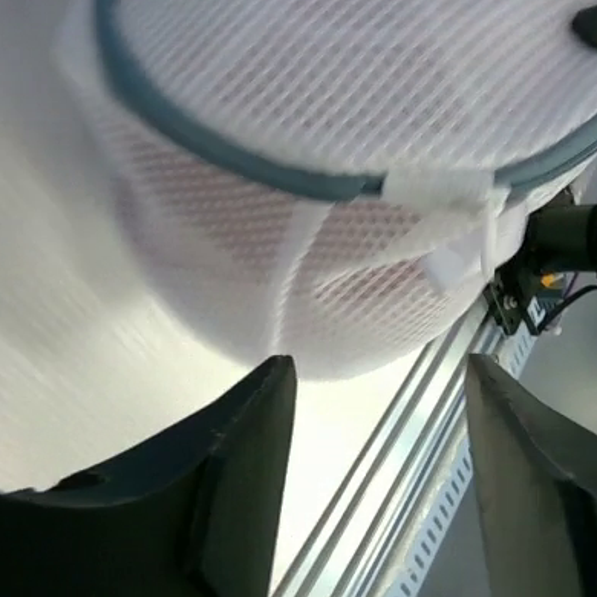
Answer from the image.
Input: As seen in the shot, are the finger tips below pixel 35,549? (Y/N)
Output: N.
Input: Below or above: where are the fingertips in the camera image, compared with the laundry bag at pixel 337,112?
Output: Below.
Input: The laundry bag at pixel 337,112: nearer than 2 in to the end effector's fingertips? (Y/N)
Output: N.
